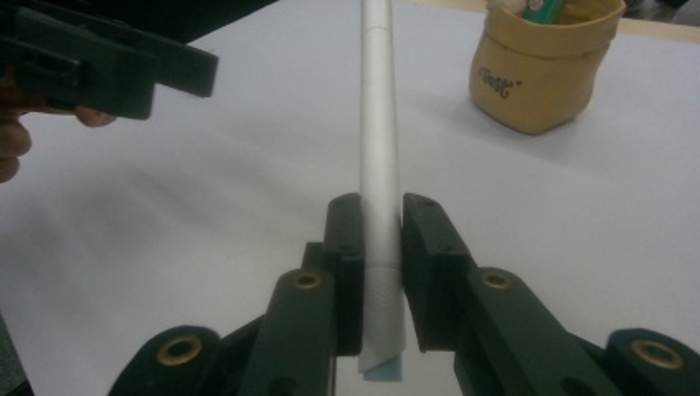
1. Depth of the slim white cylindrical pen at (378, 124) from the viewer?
Approx. 4.1 in.
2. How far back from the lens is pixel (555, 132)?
Approx. 10.1 in.
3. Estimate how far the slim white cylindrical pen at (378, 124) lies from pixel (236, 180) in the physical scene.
Approx. 7.1 in.
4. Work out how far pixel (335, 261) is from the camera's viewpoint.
Approx. 2.9 in.
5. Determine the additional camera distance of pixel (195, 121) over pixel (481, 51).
Approx. 2.6 in.
